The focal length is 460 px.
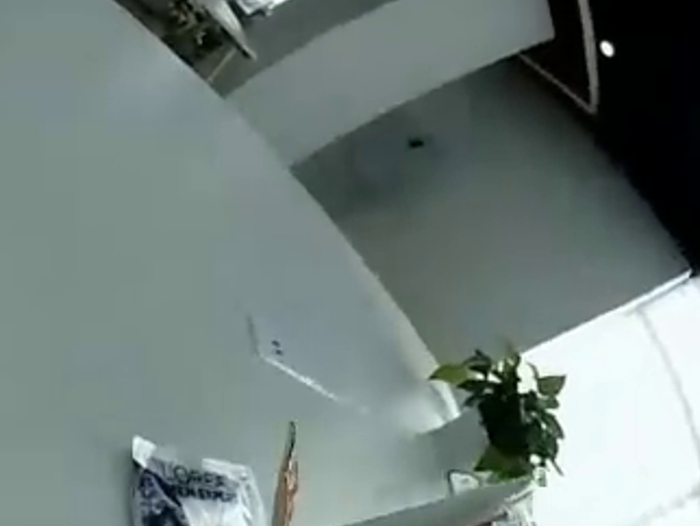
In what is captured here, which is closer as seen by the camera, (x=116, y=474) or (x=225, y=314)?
(x=116, y=474)

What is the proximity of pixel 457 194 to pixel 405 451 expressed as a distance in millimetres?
2502

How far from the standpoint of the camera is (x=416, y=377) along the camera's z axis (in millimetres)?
1204

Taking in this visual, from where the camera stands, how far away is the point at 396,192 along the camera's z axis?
10.396ft

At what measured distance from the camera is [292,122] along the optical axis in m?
2.63

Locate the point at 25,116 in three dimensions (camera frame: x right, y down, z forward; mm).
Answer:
(-215, -119, 254)

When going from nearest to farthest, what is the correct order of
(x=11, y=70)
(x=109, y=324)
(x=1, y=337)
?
(x=1, y=337)
(x=109, y=324)
(x=11, y=70)

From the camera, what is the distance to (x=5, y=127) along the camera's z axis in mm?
228

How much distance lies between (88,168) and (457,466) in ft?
3.41

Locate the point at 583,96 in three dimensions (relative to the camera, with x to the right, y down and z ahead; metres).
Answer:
(1.715, -1.285, 2.887)

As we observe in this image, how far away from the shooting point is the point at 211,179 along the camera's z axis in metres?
0.52

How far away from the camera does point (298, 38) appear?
7.735ft

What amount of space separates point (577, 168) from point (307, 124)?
1.78 meters

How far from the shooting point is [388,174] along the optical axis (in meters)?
3.25

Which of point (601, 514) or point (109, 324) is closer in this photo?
point (109, 324)

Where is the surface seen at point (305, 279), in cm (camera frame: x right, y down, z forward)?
(-6.3, 2.3, 65.2)

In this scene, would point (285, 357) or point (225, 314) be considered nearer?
point (225, 314)

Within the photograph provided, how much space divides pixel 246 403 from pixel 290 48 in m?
2.40

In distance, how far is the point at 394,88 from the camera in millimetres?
2648

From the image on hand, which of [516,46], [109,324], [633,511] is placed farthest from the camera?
[516,46]

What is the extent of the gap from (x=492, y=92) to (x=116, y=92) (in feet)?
11.26

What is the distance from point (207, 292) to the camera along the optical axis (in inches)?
14.33

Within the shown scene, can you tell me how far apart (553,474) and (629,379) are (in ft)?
2.29
